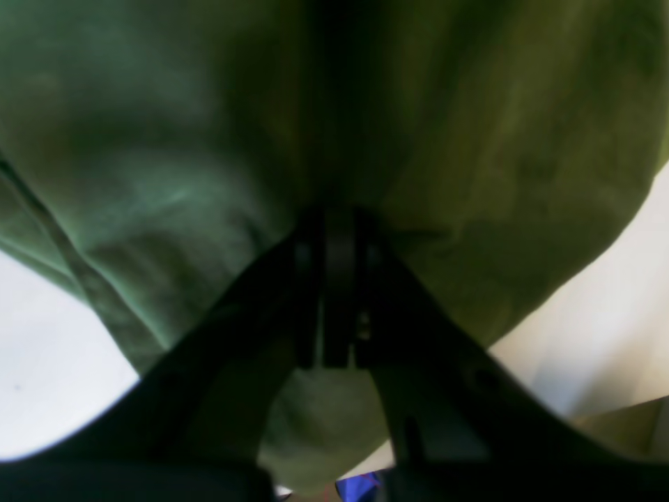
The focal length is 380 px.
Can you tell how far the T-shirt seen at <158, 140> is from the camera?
~100 millimetres
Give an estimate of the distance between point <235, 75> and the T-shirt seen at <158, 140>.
~26 millimetres
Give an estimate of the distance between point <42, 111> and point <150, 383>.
~77 millimetres
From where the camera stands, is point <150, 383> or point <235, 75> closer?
point <150, 383>
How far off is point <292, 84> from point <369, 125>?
~25 millimetres
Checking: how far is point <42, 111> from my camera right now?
~92 millimetres
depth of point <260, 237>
~114 millimetres
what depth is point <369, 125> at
~112 millimetres
